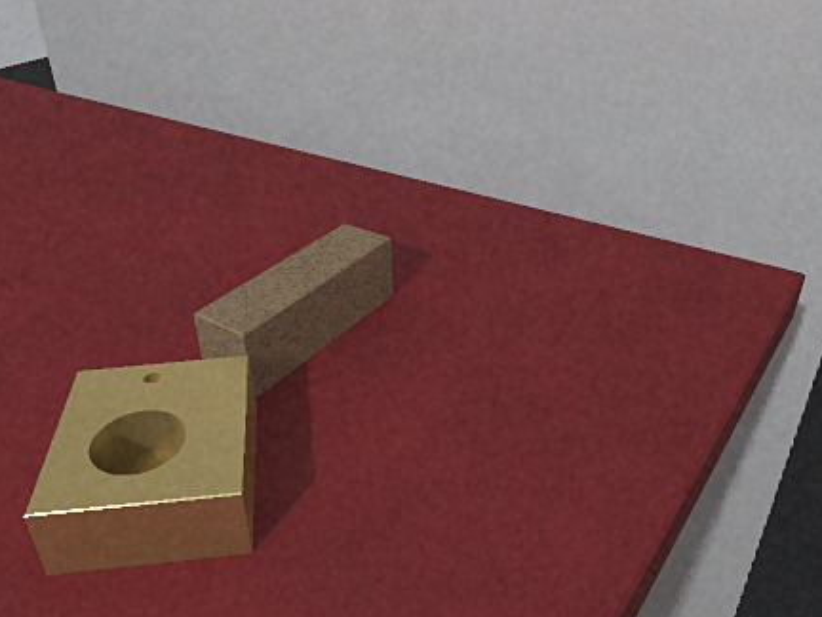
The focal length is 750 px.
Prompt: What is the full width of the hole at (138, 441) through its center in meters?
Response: 0.034 m

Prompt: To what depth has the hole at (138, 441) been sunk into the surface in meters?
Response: 0.020 m

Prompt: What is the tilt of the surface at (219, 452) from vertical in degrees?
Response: 90°

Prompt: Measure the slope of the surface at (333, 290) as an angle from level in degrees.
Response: 89°

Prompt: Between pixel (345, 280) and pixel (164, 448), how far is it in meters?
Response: 0.117 m

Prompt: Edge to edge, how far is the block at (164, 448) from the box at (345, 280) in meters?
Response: 0.005 m

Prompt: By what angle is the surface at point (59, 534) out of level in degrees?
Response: 90°

